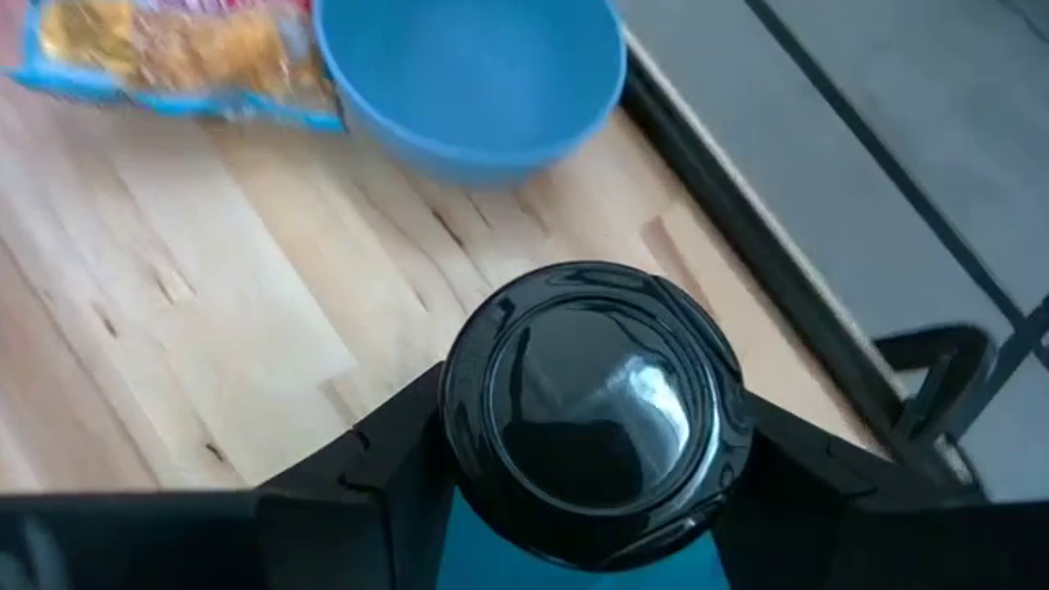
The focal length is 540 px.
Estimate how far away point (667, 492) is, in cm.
7.0
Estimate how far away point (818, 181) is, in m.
1.56
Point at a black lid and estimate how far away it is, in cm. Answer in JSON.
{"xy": [594, 408], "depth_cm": 7.4}
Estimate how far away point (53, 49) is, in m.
0.23
